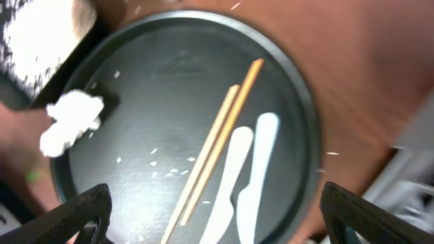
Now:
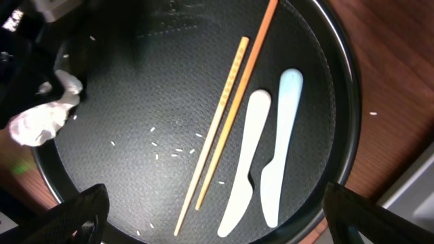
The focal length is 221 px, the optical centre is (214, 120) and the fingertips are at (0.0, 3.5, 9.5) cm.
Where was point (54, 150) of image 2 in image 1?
[67, 162]
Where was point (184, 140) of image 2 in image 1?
[179, 163]
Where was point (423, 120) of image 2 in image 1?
[370, 161]
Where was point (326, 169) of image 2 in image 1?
[295, 197]
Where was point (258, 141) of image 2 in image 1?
[240, 168]
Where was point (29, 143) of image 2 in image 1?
[50, 154]
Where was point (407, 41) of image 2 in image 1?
[355, 99]
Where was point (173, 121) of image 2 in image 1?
[172, 146]
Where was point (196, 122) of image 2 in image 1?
[191, 148]
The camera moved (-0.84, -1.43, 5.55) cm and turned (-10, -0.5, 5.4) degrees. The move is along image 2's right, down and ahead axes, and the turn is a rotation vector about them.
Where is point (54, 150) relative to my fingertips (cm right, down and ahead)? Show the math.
In image 1: (67, 162)
Lens distortion: small
Corrected for the turn = (67, 162) rotated by (10, 0.5, -5.4) degrees = (76, 136)
Disparity in x = 76 - 54 = 22 px
Pixels from centre = 76 - 214 = -138 px
Depth = (focal length * move right - pixels from centre * move ahead) / disparity = (221 * (-0.84) - (-138) * 5.55) / 22 = (-185.64 - (-765.9)) / 22 = 580.26 / 22 = 26.4 cm
Right of the camera ~ -19.4 cm
Down from the camera ~ 3.6 cm
Offset = (right, down, depth) - fingertips = (-19.4, 3.6, 26.4) - (0.0, 3.5, 9.5) = (-19.4, 0.1, 16.9) cm
If I closed now, would that point be between the fingertips? no
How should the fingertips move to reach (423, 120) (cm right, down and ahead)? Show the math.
In image 1: (370, 161)
Lens distortion: small
Corrected for the turn = (370, 161) rotated by (10, 0.5, -5.4) degrees = (372, 107)
Disparity in x = 372 - 423 = -51 px
Pixels from centre = 372 - 214 = 158 px
Depth = (focal length * move right - pixels from centre * move ahead) / disparity = (221 * (-0.84) - 158 * 5.55) / (-51) = (-185.64 - 876.9) / (-51) = -1062.54 / (-51) = 20.8 cm
Right of the camera ~ 19.9 cm
Down from the camera ~ -0.1 cm
Offset = (right, down, depth) - fingertips = (19.9, -0.1, 20.8) - (0.0, 3.5, 9.5) = (19.9, -3.6, 11.3) cm
If I closed now, would that point be between the fingertips? no
